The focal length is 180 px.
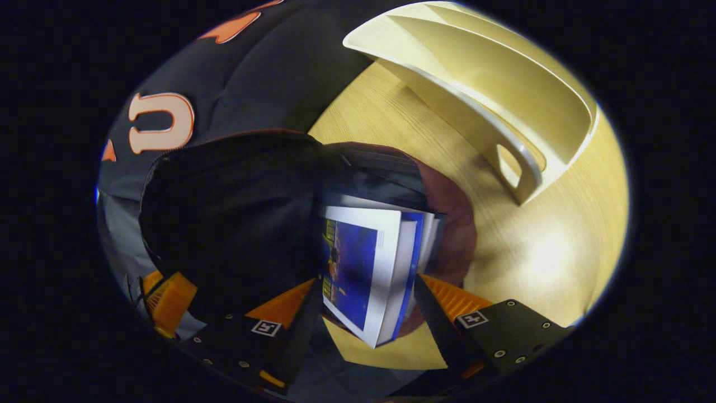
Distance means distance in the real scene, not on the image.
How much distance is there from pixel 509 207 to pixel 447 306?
18.0 cm

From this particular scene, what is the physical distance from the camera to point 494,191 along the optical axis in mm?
185

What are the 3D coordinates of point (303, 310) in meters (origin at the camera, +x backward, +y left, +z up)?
(-0.089, 0.034, -0.073)

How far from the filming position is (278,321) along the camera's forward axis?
0.073 m

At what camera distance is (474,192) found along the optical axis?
8.01 inches

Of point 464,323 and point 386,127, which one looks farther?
point 386,127

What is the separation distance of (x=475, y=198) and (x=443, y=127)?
12.8 centimetres

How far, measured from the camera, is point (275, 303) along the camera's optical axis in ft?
0.307

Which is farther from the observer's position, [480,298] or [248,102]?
[248,102]

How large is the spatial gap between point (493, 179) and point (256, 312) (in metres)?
0.286

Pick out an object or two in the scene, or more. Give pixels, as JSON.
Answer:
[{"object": "blue cover", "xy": [349, 263]}]

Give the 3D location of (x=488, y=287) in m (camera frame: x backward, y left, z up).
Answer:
(-0.171, -0.175, -0.126)

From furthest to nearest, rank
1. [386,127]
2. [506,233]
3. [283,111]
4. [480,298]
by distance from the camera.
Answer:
[283,111], [386,127], [506,233], [480,298]

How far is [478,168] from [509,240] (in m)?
0.116

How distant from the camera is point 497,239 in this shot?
17.9 centimetres

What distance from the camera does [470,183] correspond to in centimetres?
20.6

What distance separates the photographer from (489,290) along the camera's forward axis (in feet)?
0.554

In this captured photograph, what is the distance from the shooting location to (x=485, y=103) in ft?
0.519
